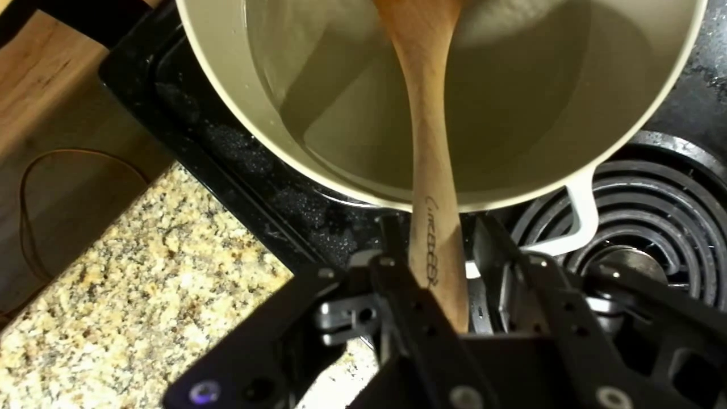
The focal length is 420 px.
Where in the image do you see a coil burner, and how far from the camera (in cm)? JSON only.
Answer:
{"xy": [669, 209], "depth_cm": 30.4}

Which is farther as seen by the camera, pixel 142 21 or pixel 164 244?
pixel 164 244

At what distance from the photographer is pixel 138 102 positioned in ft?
0.96

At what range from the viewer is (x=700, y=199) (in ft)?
1.01

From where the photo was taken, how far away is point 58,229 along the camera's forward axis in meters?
1.15

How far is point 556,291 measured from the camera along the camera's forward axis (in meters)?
0.11

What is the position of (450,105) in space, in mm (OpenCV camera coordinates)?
(56, -67, 280)

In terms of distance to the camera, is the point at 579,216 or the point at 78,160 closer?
the point at 579,216

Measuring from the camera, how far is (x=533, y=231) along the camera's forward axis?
0.995 ft

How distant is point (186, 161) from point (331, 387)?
0.735 ft

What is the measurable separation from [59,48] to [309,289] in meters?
1.36

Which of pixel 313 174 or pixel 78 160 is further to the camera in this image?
pixel 78 160

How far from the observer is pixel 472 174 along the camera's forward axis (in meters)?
0.25

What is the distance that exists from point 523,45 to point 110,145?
117.5 centimetres

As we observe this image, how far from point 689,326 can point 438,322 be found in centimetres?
7.4

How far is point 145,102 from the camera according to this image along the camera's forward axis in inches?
11.61

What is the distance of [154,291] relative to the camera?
14.13 inches

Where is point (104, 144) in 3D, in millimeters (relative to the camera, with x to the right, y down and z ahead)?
(-712, -166, 1134)
